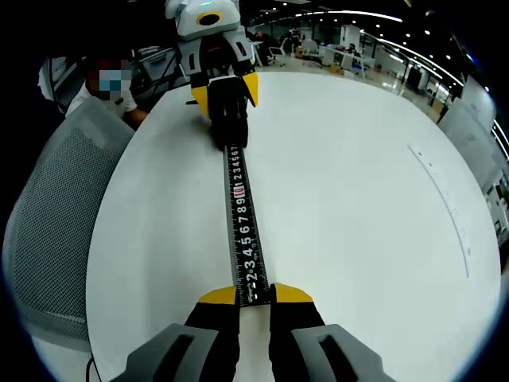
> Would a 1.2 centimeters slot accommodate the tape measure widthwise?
no
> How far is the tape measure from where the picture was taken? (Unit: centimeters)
about 12.3 centimeters
